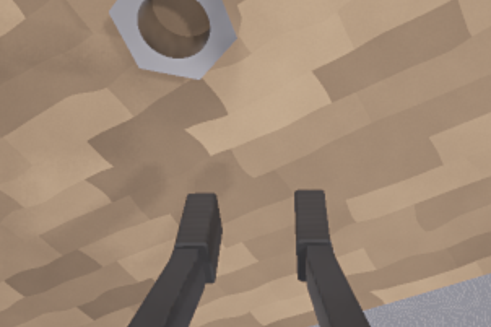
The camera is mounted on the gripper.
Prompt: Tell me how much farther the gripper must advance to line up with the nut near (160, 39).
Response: About 46 mm.

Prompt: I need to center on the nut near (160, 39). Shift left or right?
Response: Left.

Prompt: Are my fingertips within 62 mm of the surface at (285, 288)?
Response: No.

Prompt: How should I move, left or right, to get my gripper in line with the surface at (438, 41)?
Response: Right.

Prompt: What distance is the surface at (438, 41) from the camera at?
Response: About 143 mm.

